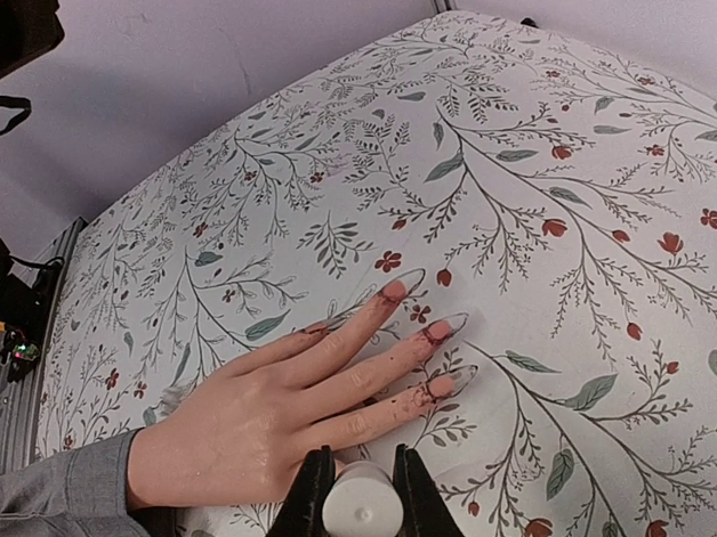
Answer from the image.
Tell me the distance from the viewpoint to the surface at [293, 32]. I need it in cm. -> Roughly 51.9 centimetres.
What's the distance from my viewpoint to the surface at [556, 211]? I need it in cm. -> Roughly 21.9 centimetres.
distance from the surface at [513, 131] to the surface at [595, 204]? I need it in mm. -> Roughly 100 millimetres.
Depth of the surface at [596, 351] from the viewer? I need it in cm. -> Roughly 16.1 centimetres.
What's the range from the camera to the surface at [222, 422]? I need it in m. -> Roughly 0.176 metres.
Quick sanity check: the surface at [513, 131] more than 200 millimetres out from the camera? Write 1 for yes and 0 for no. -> 1
